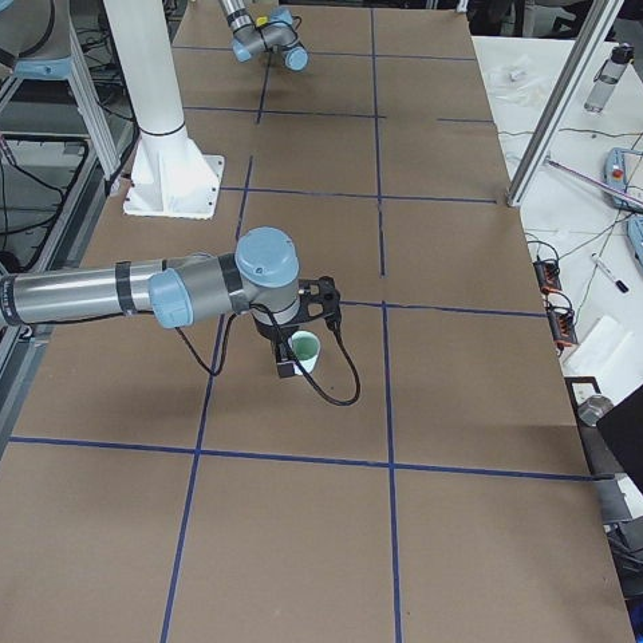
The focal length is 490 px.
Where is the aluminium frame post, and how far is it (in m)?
(600, 23), 1.016 m
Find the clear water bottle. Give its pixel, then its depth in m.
(608, 75), 1.816 m
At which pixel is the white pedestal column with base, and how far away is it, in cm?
(173, 177), 138.3 cm
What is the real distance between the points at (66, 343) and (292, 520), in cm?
66.5
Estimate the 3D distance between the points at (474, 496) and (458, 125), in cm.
123.6
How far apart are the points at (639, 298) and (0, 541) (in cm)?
165.9
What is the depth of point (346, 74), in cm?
186.3
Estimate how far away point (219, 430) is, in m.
1.050
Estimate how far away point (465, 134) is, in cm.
164.2
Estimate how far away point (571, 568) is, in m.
0.898
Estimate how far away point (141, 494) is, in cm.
97.7
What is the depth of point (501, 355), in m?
1.157
